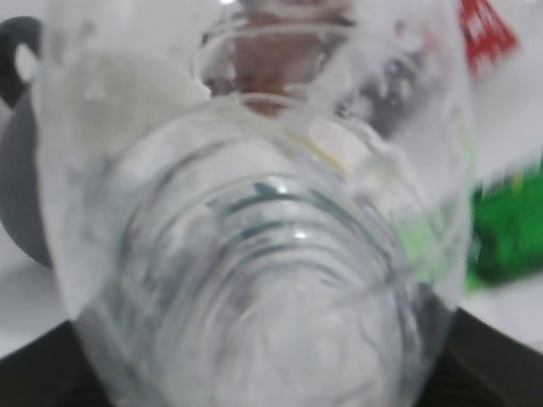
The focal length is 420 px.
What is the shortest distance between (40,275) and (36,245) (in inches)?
0.61

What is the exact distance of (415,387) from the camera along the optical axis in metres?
0.071

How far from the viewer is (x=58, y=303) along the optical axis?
185 millimetres

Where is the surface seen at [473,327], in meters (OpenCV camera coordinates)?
(0.036, 0.025, 0.076)

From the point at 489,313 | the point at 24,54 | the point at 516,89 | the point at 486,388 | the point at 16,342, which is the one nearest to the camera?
the point at 486,388

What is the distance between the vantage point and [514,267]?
0.230m

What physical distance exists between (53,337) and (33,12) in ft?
0.733

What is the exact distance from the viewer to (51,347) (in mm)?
72

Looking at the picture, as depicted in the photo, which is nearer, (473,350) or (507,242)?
(473,350)

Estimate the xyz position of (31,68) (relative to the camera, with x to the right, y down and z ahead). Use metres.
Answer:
(-0.127, -0.063, 0.221)

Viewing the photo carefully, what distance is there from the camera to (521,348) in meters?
0.068

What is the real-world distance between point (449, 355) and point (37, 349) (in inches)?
2.67

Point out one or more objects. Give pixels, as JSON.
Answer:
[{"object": "clear ribbed bottle", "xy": [255, 238]}]

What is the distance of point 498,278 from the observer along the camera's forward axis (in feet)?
0.780

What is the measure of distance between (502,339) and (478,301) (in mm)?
342

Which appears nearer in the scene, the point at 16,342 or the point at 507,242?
the point at 16,342

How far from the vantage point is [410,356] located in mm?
75

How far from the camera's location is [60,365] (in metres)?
0.066
